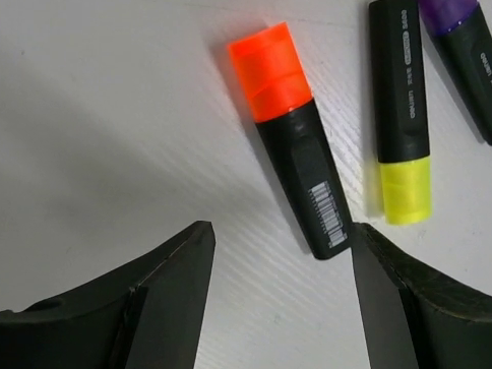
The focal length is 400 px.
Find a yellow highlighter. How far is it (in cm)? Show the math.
Position in the image: (393, 18)
Opposite edges: (375, 112), (426, 108)
Size in the image = √((426 − 375)² + (112 − 108)²) = 51 px
True size ≈ 2.4 cm
Depth = focal length × true size ÷ size in the image = 400 × 2.4 ÷ 51 = 18.8 cm
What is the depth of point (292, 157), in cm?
16.5
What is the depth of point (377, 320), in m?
0.103
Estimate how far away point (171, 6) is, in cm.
14.9
